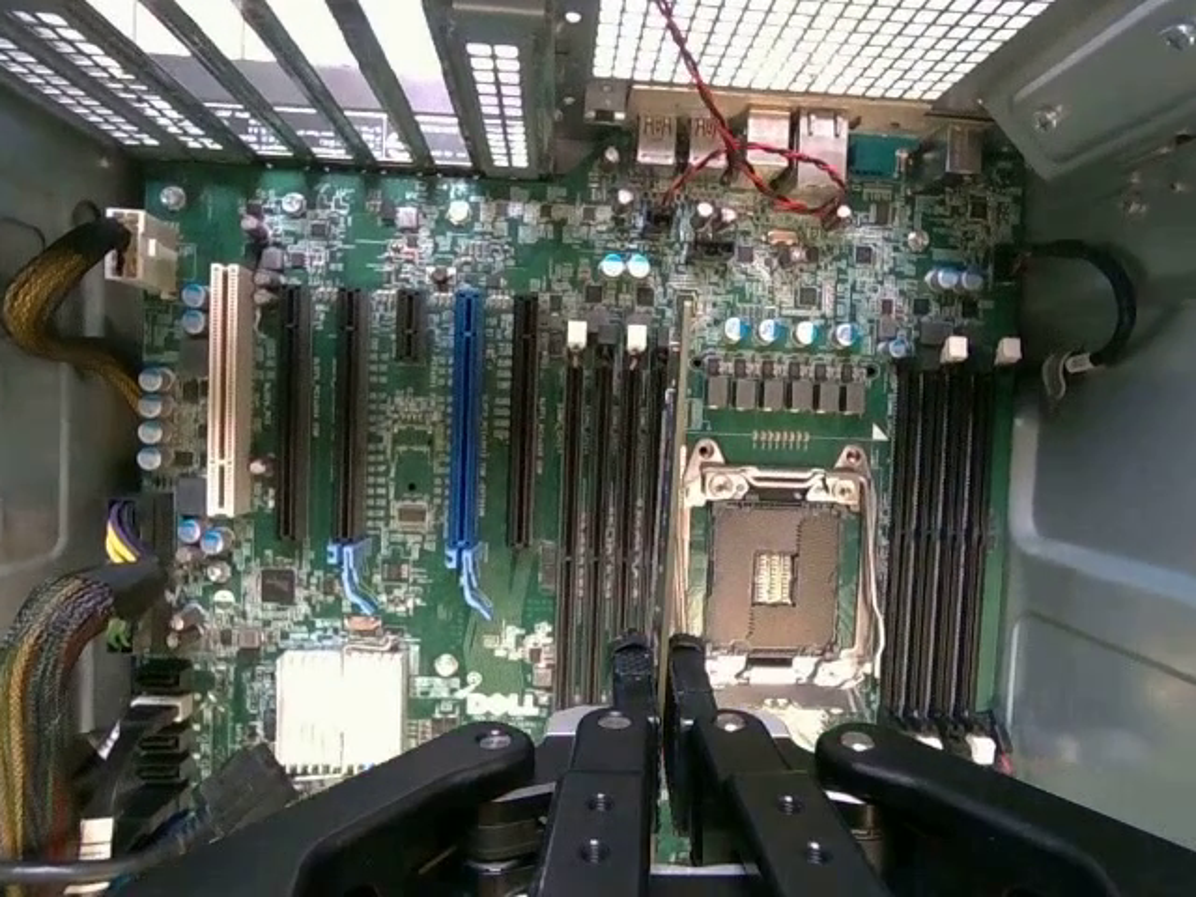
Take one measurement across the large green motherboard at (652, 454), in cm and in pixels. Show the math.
Real size ≈ 31.8 cm
Edge pixels: (146, 477), (1005, 439)
Size in the image = √((1005 - 146)² + (477 - 439)²) = 860 px
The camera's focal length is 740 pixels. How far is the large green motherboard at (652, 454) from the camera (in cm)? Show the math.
Distance from the camera = focal length · real size / size in the image = 740 · 31.8 / 860 = 27.4 cm
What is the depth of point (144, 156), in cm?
25.3
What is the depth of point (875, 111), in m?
0.240
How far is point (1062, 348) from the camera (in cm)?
25.6
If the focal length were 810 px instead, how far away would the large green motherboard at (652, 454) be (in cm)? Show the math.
Distance from the camera = focal length · real size / size in the image = 810 · 31.8 / 860 = 30.0 cm
